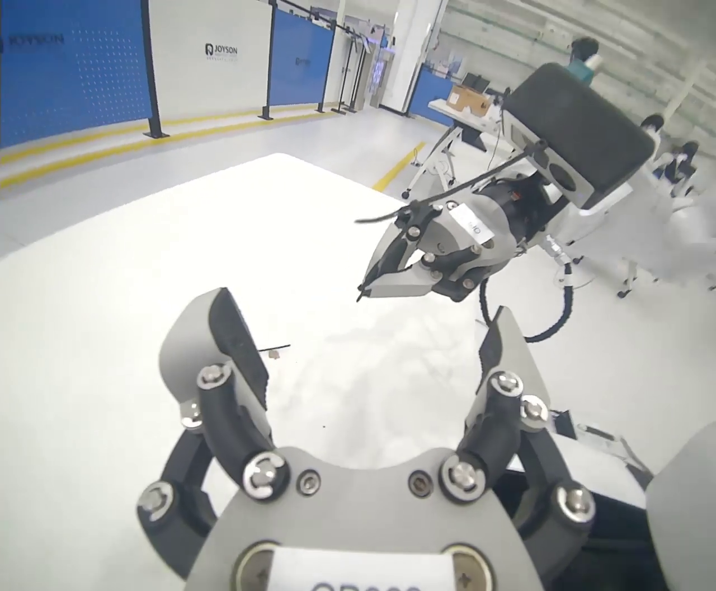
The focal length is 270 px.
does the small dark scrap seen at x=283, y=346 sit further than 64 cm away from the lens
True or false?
False
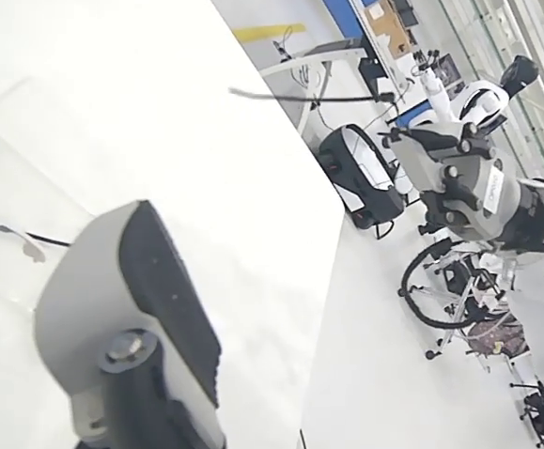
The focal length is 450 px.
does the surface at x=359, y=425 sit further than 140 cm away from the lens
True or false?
True
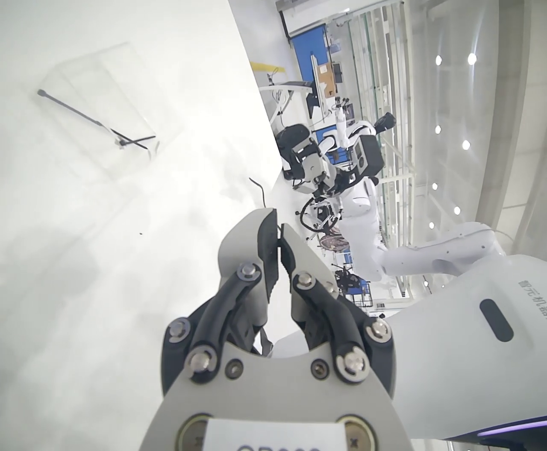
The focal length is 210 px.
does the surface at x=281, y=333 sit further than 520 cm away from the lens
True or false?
False
